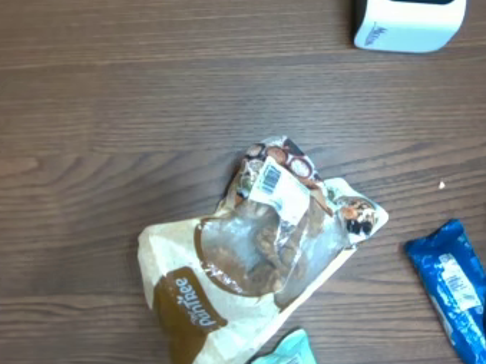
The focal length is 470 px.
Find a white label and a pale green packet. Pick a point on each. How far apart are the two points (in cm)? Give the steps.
White label: pixel (462, 288), depth ≈ 40.0 cm
Pale green packet: pixel (290, 360), depth ≈ 38.5 cm
Difference in the image plane ≈ 16.0 cm
Depth difference = 40.0 - 38.5 = 1.5 cm
Straight-line distance = √(difference in the image plane² + depth difference²) = √(16.0² + 1.5²) = 16.1 cm
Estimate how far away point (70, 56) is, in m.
0.45
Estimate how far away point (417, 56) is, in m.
0.47
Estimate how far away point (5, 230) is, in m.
0.42
